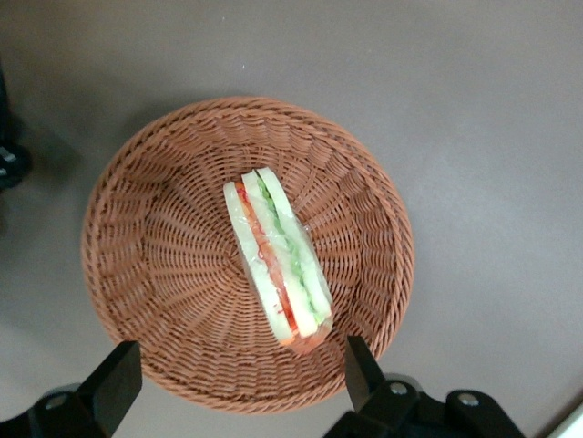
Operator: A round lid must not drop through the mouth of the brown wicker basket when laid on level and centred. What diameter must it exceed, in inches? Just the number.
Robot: 10.7
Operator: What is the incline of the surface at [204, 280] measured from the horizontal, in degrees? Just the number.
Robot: 6
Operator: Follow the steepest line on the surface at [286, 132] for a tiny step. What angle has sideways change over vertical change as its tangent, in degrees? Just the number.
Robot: 30
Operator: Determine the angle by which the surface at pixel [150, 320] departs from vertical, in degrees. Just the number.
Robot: 34
